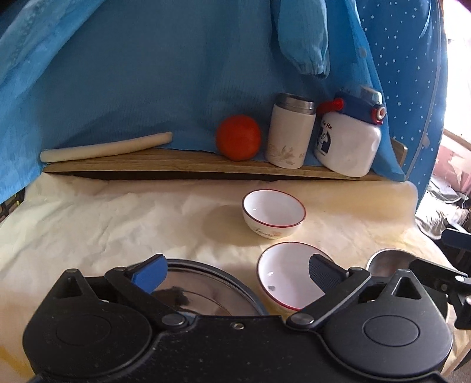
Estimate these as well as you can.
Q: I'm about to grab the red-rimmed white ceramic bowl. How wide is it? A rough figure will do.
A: about 88 mm
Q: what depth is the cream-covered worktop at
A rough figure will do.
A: about 275 mm
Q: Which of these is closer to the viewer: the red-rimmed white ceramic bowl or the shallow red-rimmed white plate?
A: the shallow red-rimmed white plate
